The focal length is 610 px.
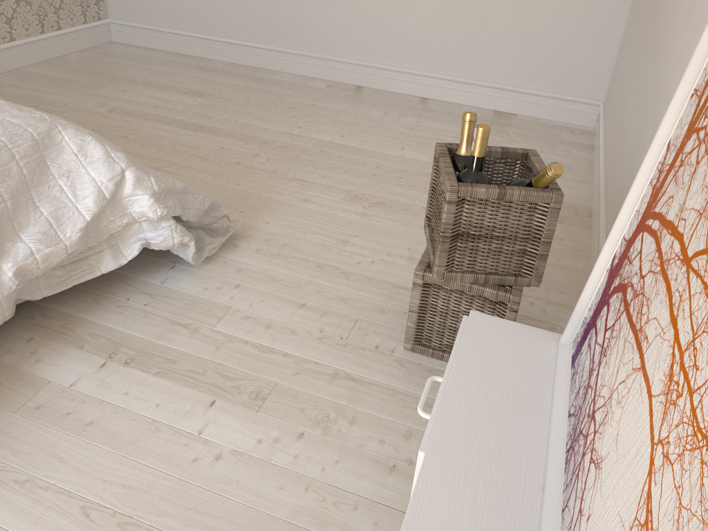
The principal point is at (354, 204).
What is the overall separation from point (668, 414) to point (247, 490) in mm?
1007

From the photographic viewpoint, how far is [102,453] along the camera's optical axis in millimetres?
1338

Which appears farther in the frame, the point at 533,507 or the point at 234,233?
the point at 234,233

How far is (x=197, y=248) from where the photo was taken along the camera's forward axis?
2.03 m

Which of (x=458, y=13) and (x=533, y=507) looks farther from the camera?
(x=458, y=13)

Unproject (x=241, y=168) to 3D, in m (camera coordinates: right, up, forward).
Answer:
(-0.49, 0.16, 2.66)

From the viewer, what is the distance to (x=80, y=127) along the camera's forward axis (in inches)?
68.4

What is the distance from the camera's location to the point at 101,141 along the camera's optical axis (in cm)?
175

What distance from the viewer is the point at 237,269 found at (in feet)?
6.51

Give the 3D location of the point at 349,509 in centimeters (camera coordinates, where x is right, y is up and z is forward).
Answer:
(-1, -63, 126)

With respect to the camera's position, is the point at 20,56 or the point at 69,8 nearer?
the point at 20,56

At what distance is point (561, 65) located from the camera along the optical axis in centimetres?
340

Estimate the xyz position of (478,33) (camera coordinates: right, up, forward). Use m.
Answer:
(0.71, 0.97, 3.48)

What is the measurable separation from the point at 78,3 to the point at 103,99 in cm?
113

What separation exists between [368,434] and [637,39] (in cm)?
197

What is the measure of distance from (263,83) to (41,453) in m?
2.75

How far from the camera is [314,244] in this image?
2159 millimetres

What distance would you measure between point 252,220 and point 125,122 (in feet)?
3.82

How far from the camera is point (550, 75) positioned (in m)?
3.44

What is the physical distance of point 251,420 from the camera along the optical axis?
145 cm

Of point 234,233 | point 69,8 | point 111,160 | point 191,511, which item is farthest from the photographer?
point 69,8

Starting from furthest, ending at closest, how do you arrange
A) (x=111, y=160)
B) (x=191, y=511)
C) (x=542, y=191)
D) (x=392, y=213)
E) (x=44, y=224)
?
1. (x=392, y=213)
2. (x=111, y=160)
3. (x=44, y=224)
4. (x=542, y=191)
5. (x=191, y=511)

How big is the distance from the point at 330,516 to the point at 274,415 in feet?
0.96
